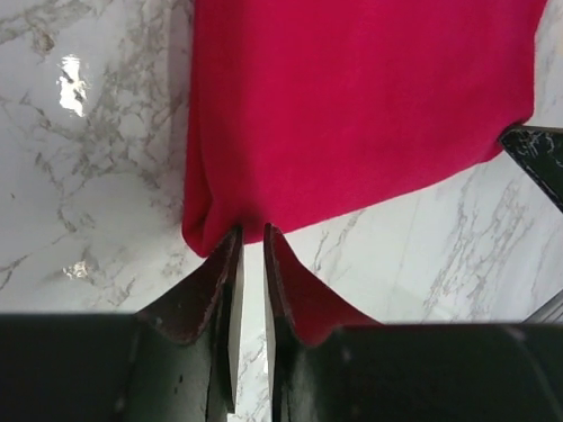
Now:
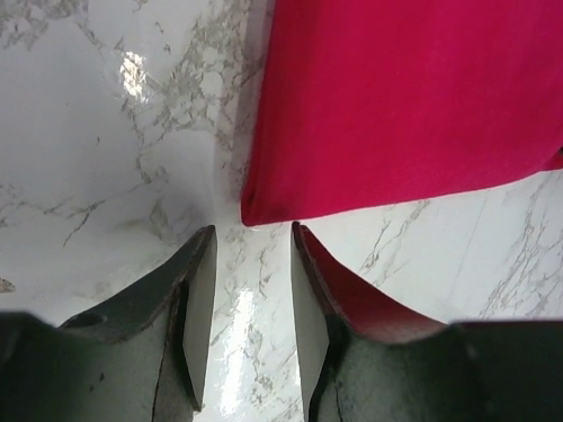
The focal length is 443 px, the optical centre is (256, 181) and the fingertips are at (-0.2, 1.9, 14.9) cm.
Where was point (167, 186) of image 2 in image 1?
[94, 232]
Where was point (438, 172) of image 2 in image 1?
[369, 182]
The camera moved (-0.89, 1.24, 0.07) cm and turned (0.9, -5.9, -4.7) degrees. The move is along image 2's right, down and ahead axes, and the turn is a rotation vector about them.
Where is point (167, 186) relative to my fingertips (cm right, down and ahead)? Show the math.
Match in image 1: (94, 232)
Lens distortion: small
Corrected for the turn = (94, 232) rotated by (-0.9, 5.9, 4.7) degrees = (140, 226)
Disparity in y = 226 − 186 = 40 px
Pixels from centre = 226 − 181 = 45 px
Depth = (focal length × move down − pixels from centre × move ahead) ÷ disparity = (443 × 1.24 − 45 × 0.07) ÷ 40 = (549.32 − 3.15) ÷ 40 = 546.17 ÷ 40 = 13.7 cm
Right of the camera = (x − centre x) × depth ÷ focal length = (167 − 256) × 13.7 ÷ 443 = -2.8 cm
Down from the camera = (y − centre y) × depth ÷ focal length = (186 − 181) × 13.7 ÷ 443 = 0.2 cm
From the fingertips = (right, down, depth) − fingertips = (-2.8, 0.2, 13.7) − (-0.2, 1.9, 14.9) = (-2.6, -1.7, -1.2) cm
Between the fingers? no
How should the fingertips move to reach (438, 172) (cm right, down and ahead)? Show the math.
Match in image 1: (369, 182)
Lens distortion: small
Corrected for the turn = (369, 182) rotated by (-0.9, 5.9, 4.7) degrees = (418, 201)
Disparity in y = 201 − 172 = 29 px
Pixels from centre = 201 − 181 = 20 px
Depth = (focal length × move down − pixels from centre × move ahead) ÷ disparity = (443 × 1.24 − 20 × 0.07) ÷ 29 = (549.32 − 1.4) ÷ 29 = 547.92 ÷ 29 = 18.9 cm
Right of the camera = (x − centre x) × depth ÷ focal length = (438 − 256) × 18.9 ÷ 443 = 7.8 cm
Down from the camera = (y − centre y) × depth ÷ focal length = (172 − 181) × 18.9 ÷ 443 = -0.4 cm
From the fingertips = (right, down, depth) − fingertips = (7.8, -0.4, 18.9) − (-0.2, 1.9, 14.9) = (8.0, -2.3, 4.0) cm
Between the fingers? no
